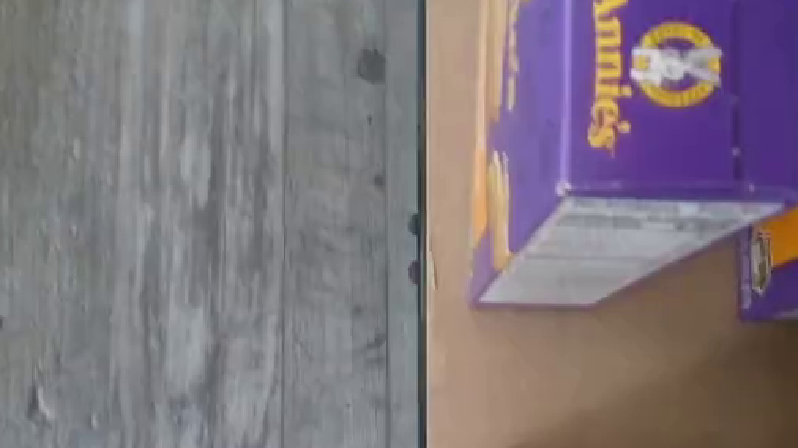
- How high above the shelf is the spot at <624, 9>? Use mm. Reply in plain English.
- Relative to the shelf, the height of the spot at <624, 9> is 200 mm.
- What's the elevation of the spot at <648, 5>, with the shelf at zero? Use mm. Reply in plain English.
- Relative to the shelf, the height of the spot at <648, 5> is 200 mm.
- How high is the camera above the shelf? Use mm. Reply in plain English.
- The lens's height over the shelf is 367 mm.
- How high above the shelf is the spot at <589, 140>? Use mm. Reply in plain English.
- Measured up from the shelf, the spot at <589, 140> is at 200 mm.
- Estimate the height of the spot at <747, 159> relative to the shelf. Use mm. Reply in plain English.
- Relative to the shelf, the height of the spot at <747, 159> is 200 mm.
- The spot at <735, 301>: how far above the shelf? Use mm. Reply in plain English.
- Relative to the shelf, the height of the spot at <735, 301> is 0 mm.
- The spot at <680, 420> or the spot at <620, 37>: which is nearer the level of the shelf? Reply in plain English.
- The one that's lower is the spot at <680, 420>.
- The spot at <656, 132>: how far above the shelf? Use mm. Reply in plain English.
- Relative to the shelf, the height of the spot at <656, 132> is 201 mm.
